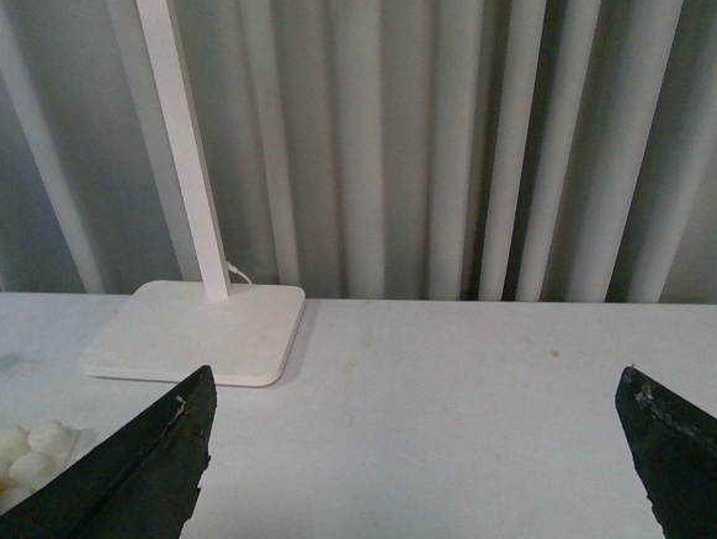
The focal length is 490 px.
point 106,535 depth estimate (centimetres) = 6.6
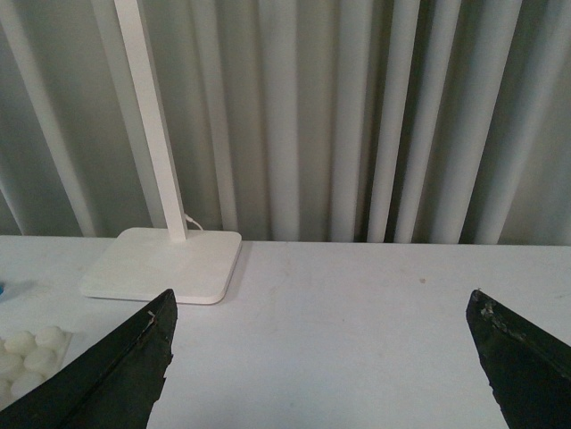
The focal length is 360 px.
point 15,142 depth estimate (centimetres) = 59.3
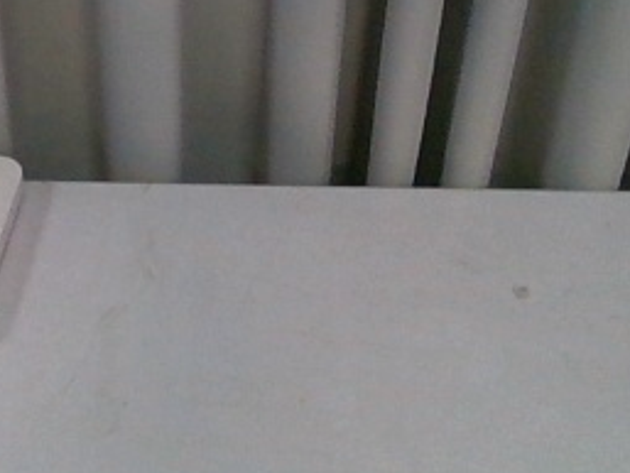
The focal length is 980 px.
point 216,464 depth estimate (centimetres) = 42.5
